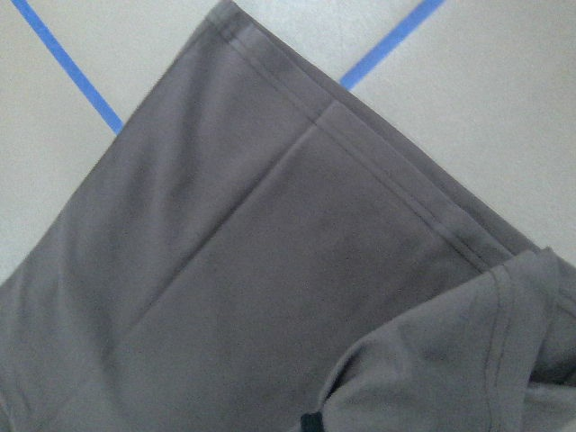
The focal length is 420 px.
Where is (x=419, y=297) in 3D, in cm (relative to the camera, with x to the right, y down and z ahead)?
(7.8, 4.9, 24.9)

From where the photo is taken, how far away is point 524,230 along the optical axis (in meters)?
0.24

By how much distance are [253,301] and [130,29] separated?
220 mm

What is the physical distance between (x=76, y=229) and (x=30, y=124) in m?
0.09

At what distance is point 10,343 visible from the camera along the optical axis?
31.7cm

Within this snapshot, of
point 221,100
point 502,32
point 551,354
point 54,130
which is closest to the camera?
point 551,354

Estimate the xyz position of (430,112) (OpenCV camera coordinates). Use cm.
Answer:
(8.7, -6.3, 25.5)

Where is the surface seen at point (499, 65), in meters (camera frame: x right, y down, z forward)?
(0.126, -0.089, 0.247)

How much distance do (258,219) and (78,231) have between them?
0.461 ft

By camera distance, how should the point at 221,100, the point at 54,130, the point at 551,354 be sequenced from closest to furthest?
the point at 551,354
the point at 221,100
the point at 54,130

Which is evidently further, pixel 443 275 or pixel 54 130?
pixel 54 130

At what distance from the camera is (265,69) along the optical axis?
0.28 metres

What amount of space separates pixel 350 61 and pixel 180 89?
0.395 ft

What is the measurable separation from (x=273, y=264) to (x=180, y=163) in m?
0.10

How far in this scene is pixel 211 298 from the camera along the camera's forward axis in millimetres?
280

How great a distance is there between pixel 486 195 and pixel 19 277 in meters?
0.34

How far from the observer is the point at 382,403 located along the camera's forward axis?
20.3 centimetres

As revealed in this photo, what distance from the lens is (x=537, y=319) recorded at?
0.718ft

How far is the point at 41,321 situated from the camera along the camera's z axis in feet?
1.02

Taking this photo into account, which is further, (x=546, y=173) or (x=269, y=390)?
(x=269, y=390)

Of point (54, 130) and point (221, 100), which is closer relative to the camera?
point (221, 100)

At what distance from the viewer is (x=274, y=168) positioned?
0.28 m

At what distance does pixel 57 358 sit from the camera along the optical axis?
0.998ft
